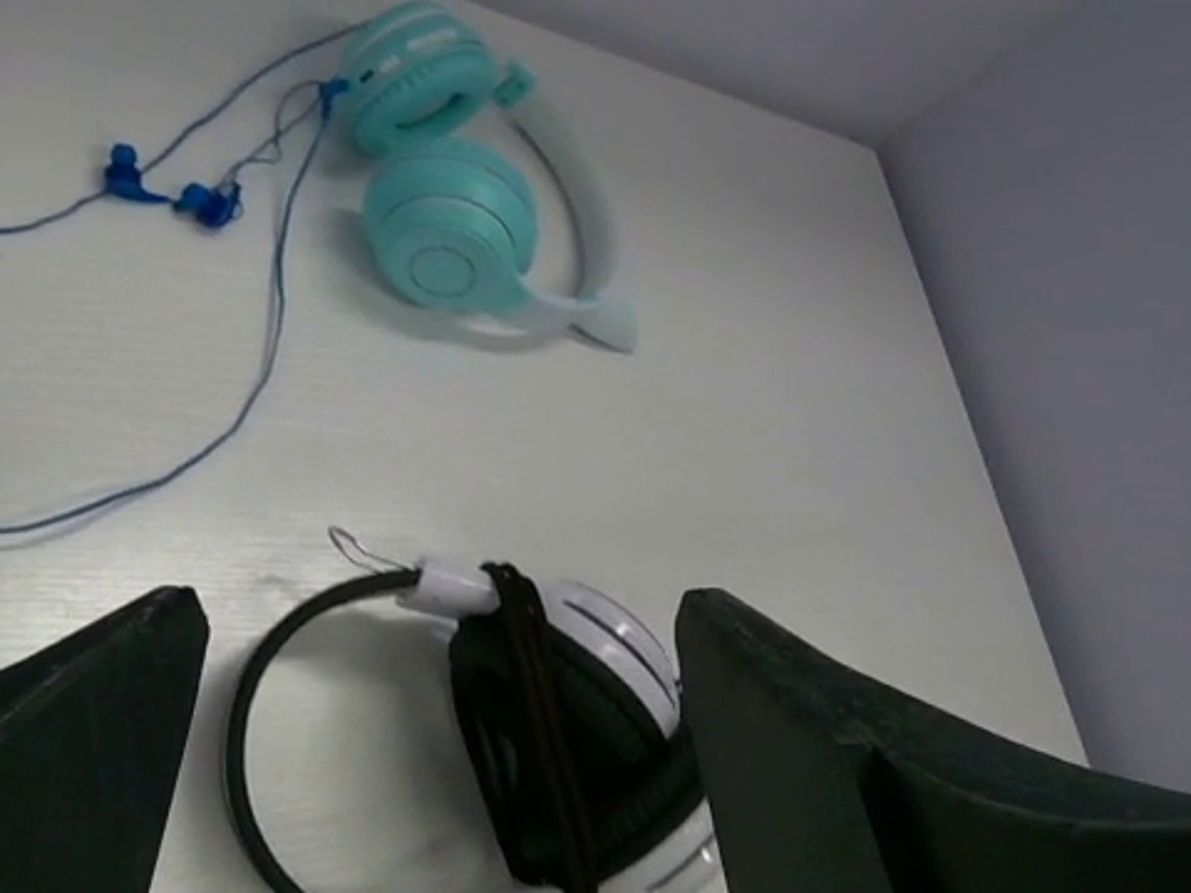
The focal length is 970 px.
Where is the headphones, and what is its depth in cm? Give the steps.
Pixel: (447, 212)
Edge pixels: (441, 8), (511, 323)
Size in pixels = sqrt((511 - 441)^2 + (323 - 8)^2) = 323 px
Real size ≈ 16.0 cm
Depth = focal length * real size / size in pixels = 970 * 16.0 / 323 = 48.0 cm
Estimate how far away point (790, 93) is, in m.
0.776
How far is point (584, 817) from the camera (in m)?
0.358
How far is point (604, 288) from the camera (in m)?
0.545
